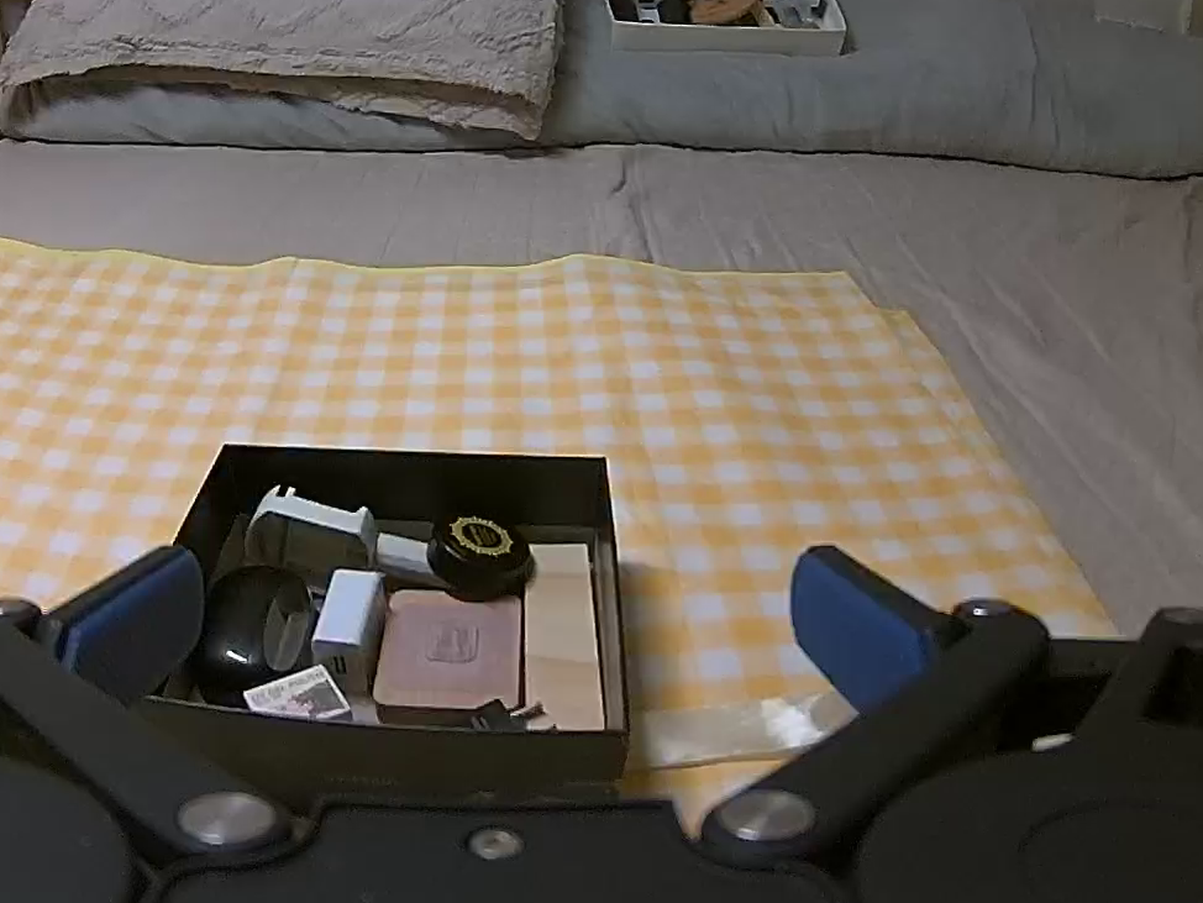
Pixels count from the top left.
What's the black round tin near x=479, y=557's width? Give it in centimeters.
5.0 cm.
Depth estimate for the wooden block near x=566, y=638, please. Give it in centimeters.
40.1 cm.
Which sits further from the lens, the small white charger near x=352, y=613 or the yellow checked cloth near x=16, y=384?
The yellow checked cloth.
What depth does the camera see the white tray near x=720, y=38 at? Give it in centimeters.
110.5 cm.
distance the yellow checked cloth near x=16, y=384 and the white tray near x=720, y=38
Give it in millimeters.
901 mm.
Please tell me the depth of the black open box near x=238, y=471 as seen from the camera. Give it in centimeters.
45.4 cm.
